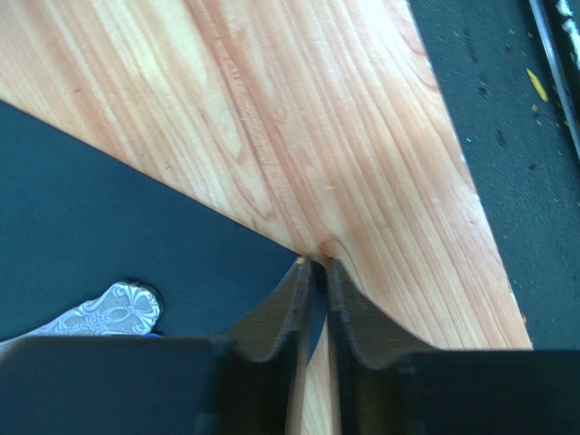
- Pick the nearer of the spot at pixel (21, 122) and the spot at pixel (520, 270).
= spot at pixel (520, 270)
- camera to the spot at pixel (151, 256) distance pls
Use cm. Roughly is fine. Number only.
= 17
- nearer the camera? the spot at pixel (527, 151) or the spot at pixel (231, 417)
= spot at pixel (231, 417)
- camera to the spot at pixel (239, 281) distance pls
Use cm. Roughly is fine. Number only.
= 16
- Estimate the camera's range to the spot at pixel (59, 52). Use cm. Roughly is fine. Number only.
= 16
